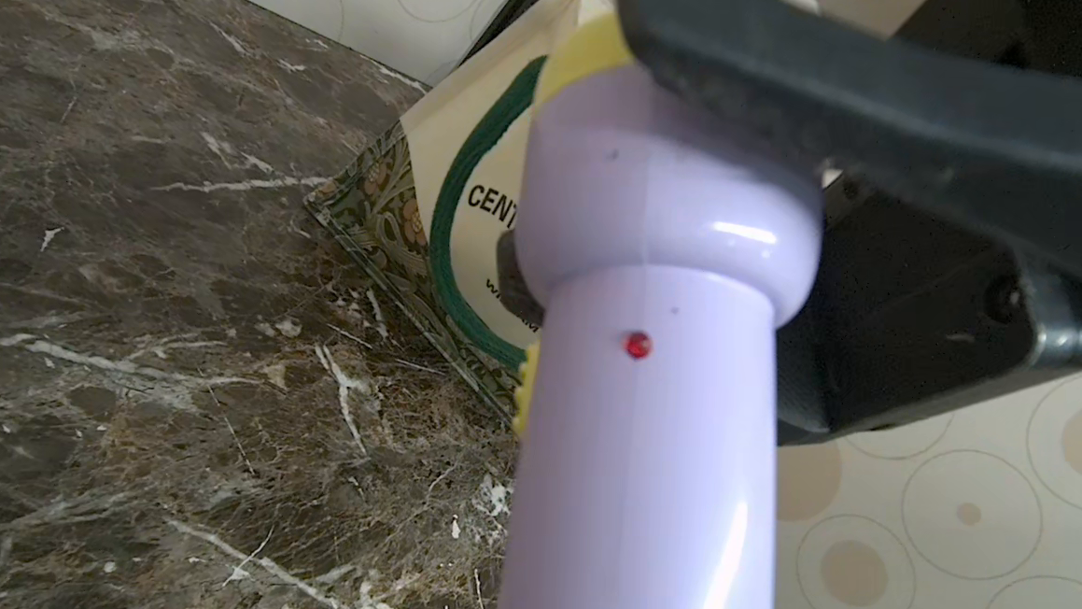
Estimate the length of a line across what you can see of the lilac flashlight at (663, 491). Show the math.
Actual size ≈ 3.3 cm
Edge pixels: (515, 481), (775, 499)
Size in the image = √((775 - 515)² + (499 - 481)²) = 261 px
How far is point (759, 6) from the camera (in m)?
0.064
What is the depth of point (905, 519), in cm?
56.1
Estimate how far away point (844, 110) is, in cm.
6.4
